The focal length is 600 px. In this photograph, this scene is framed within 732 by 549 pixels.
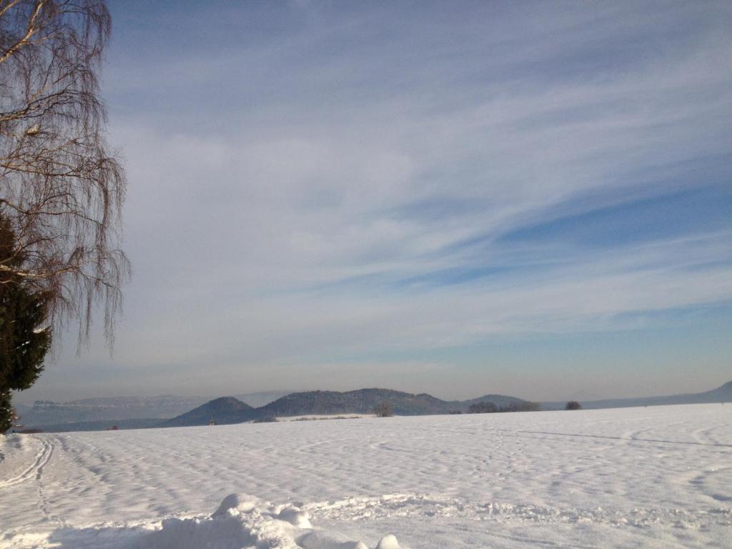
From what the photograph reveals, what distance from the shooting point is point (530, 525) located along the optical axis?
610 centimetres

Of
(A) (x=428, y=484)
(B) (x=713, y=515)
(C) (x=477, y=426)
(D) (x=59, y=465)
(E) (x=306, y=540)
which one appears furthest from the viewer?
(C) (x=477, y=426)

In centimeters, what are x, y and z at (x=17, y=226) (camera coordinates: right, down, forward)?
(-511, -71, 886)

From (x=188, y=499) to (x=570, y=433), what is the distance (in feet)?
37.9

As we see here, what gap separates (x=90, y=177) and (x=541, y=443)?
1103cm

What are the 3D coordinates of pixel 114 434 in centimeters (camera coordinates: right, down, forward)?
(-897, 573, 2159)

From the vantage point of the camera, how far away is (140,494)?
8.73 metres

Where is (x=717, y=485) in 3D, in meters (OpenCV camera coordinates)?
(4.52, 2.72, 7.78)

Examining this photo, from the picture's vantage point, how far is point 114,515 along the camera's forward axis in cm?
721

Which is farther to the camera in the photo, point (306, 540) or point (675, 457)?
point (675, 457)

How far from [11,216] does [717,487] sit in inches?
412

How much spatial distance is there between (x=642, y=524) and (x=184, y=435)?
16.9 meters

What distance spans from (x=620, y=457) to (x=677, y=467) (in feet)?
5.38

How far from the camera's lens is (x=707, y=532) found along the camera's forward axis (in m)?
5.55

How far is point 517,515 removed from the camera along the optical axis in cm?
655

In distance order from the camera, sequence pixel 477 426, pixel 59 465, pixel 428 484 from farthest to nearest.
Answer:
pixel 477 426 → pixel 59 465 → pixel 428 484

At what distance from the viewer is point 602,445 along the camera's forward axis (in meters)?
13.1

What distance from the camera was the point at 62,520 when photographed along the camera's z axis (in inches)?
275

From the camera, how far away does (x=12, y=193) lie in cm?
848

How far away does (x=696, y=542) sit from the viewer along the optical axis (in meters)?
5.23

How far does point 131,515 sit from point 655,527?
19.0 feet

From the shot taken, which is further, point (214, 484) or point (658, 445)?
point (658, 445)

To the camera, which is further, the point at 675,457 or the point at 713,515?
the point at 675,457
